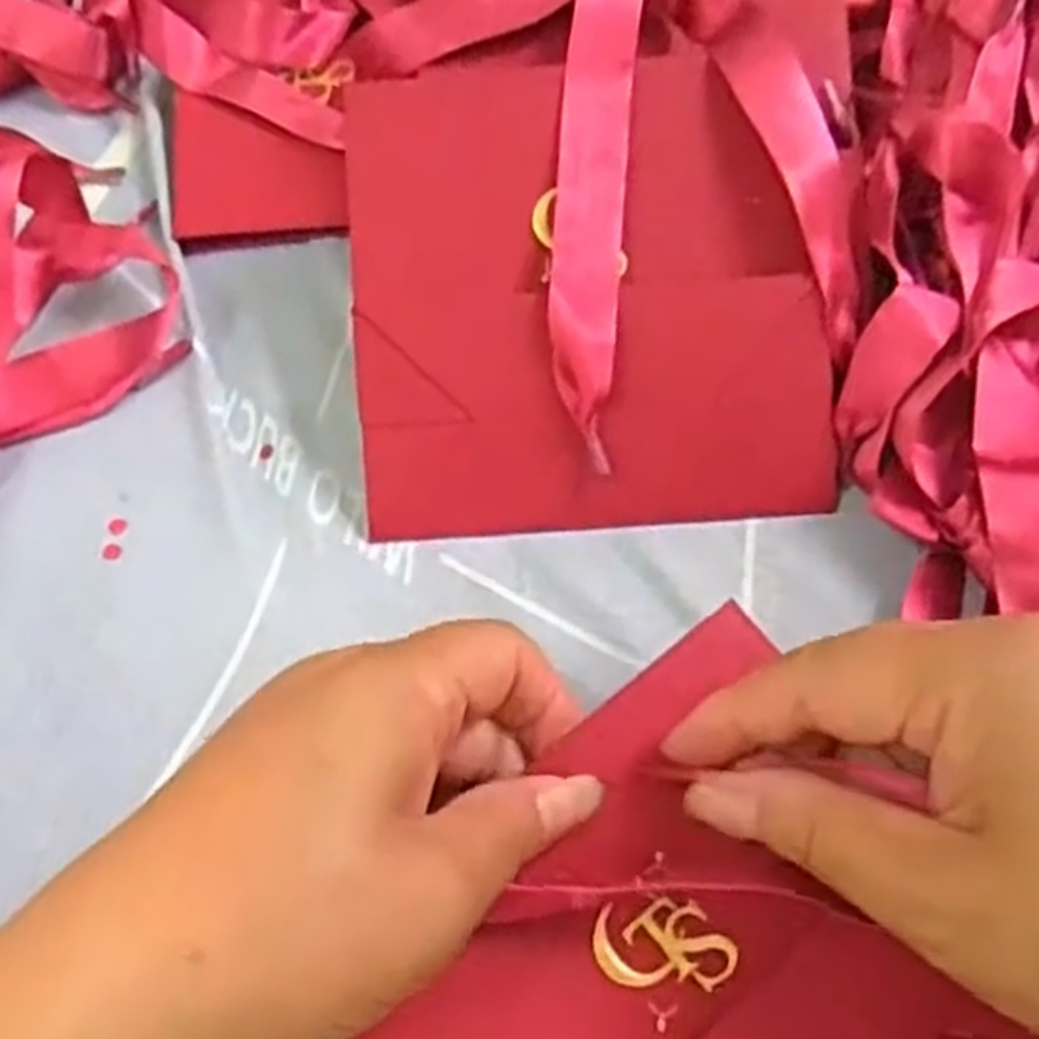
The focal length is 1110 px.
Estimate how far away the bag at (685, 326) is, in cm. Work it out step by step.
Edges: (352, 294), (820, 297)
True size ≈ 13.8 cm
Size in pixels = √((820 - 352)² + (297 - 294)²) = 468 px
Distance = focal length · true size / size in pixels = 1110 · 13.8 / 468 = 32.7 cm
